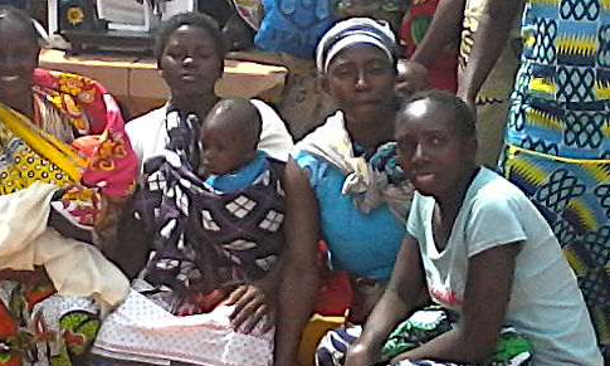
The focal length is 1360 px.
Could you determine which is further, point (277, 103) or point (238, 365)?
point (277, 103)

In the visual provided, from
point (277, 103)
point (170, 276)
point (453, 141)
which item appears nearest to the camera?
point (453, 141)

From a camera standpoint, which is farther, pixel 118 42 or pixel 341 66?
pixel 118 42

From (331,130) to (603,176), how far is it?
0.73m

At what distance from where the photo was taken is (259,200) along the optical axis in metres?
3.75

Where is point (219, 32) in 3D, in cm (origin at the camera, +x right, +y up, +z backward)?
(-25, 44, -392)

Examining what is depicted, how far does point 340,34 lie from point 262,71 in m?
0.71

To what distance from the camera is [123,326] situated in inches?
149

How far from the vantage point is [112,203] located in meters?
3.91

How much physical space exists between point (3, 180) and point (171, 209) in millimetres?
488

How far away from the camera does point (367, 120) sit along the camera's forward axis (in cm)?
367

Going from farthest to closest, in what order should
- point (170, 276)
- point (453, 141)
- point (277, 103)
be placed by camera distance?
point (277, 103), point (170, 276), point (453, 141)

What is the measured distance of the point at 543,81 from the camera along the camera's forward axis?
3.59 m

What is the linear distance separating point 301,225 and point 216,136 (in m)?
0.33

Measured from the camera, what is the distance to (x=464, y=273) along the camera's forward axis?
3330 millimetres

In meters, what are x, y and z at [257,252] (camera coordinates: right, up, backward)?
(-0.13, -0.19, -3.79)

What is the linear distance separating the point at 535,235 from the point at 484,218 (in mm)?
159

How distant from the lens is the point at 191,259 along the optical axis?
3.87 m

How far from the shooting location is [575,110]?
3568mm

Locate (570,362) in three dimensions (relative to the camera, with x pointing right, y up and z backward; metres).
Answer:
(0.63, -0.43, -3.36)

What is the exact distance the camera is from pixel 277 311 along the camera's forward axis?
3.75 metres

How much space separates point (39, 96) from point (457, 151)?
53.3 inches

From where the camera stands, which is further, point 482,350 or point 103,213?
point 103,213
